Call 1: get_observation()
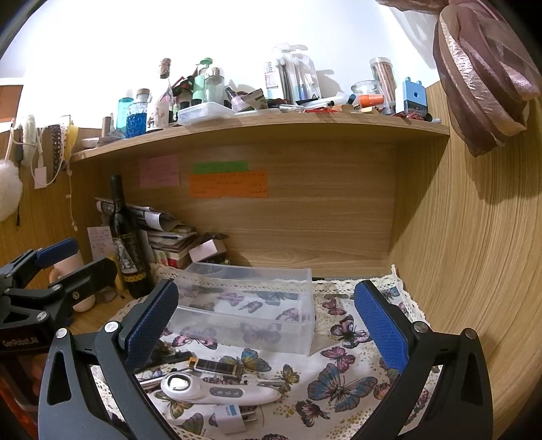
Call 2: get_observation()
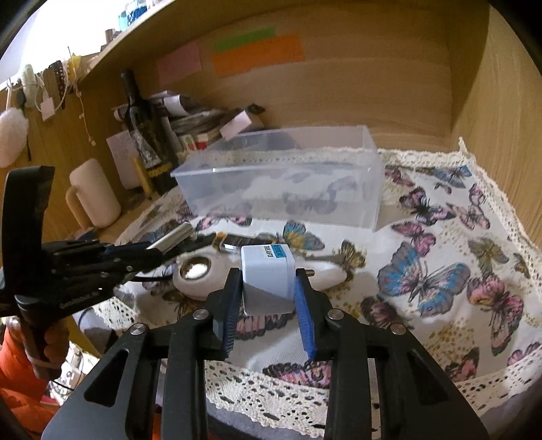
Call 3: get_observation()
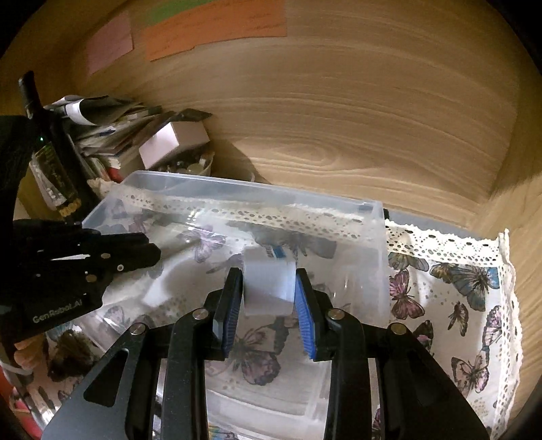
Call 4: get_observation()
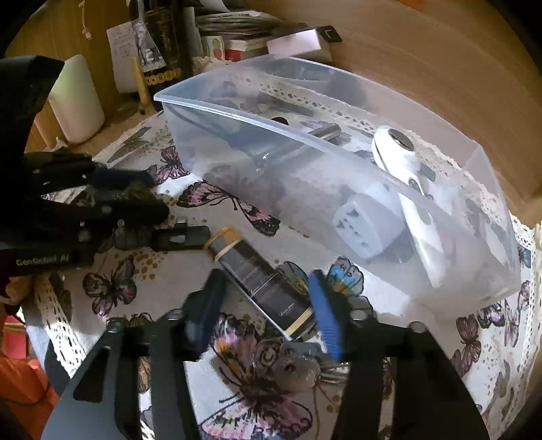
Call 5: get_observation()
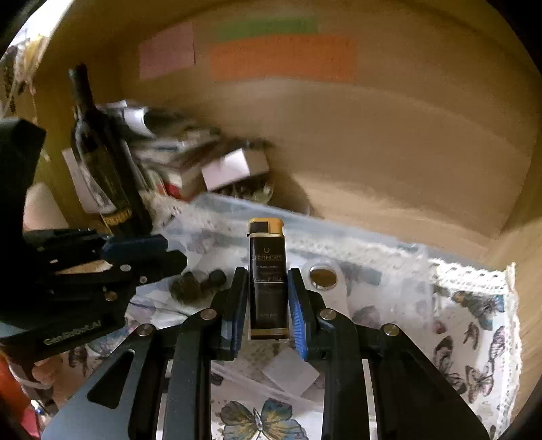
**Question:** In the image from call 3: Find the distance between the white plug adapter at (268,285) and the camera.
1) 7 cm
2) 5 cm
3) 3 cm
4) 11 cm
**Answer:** 4) 11 cm

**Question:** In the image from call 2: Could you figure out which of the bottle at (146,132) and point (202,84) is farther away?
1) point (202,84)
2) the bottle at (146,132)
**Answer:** 1) point (202,84)

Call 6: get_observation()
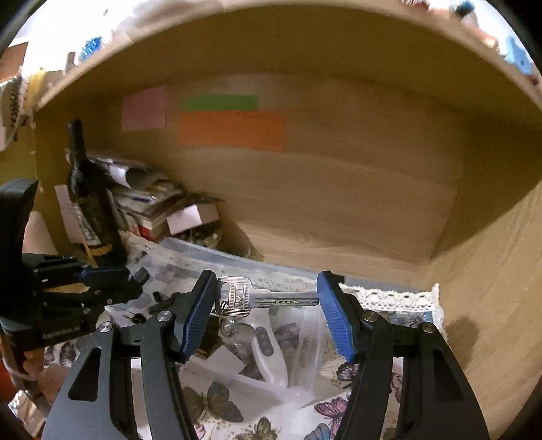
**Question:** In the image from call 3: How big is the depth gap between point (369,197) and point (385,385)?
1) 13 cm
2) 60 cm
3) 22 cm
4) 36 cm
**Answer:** 3) 22 cm

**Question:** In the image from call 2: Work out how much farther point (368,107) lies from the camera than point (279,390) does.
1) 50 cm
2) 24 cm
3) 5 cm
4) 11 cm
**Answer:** 2) 24 cm

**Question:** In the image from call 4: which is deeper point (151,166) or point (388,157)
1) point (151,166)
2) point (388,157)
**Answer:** 1) point (151,166)

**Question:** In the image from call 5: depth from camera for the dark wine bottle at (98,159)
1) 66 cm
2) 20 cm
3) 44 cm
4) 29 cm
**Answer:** 2) 20 cm

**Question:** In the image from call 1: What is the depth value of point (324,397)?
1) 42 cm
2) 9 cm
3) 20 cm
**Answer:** 3) 20 cm

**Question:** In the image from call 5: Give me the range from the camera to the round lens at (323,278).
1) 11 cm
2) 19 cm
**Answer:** 2) 19 cm

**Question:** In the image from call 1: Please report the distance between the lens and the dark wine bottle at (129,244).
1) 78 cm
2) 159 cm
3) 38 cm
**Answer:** 3) 38 cm

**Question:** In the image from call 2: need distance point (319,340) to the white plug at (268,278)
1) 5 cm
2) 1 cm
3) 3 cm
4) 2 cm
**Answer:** 1) 5 cm

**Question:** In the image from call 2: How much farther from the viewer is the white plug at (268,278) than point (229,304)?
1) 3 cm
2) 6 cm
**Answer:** 1) 3 cm

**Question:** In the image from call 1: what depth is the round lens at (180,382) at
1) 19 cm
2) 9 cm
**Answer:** 1) 19 cm

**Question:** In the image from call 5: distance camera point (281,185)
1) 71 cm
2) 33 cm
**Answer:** 2) 33 cm

